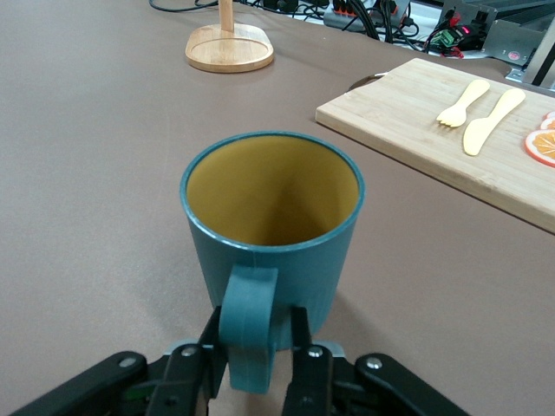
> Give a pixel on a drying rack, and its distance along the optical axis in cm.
Not visible
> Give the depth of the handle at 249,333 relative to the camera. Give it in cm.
12.1 cm
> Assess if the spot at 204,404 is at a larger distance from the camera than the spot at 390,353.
Nope
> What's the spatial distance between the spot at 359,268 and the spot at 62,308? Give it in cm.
19.6 cm
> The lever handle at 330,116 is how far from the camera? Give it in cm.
Not visible
